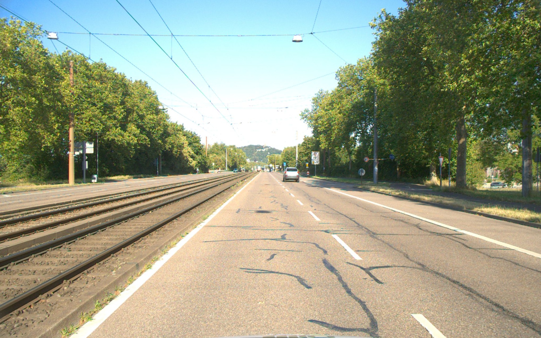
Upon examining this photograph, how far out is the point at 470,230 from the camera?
11888mm

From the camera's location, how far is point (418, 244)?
9.54 metres

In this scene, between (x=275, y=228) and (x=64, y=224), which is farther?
(x=64, y=224)

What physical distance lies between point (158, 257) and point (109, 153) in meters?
75.7

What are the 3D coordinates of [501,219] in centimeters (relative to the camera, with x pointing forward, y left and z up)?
(1444, -719, -162)

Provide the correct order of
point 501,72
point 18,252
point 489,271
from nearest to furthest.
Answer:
point 489,271, point 18,252, point 501,72

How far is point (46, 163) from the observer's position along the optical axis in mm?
63629

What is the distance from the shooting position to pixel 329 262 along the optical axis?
300 inches

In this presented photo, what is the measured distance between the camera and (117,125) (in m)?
64.3

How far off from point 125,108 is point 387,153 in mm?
40056

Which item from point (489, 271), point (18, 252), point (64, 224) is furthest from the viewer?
point (64, 224)

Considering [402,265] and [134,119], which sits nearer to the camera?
[402,265]

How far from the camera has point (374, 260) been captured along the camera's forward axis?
767 cm

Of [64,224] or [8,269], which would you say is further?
[64,224]

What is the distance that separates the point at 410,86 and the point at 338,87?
4211cm

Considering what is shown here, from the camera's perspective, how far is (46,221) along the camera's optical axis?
14281 millimetres

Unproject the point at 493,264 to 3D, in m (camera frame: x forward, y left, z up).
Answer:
(7.62, -3.66, -1.56)

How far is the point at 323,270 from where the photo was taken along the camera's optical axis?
22.7ft

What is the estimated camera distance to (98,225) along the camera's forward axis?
1323 centimetres

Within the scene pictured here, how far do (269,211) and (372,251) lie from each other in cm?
804

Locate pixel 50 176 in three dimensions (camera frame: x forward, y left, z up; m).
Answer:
(63.84, 31.46, -1.33)

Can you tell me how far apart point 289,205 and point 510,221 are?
8173 mm

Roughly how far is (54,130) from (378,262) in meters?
40.5
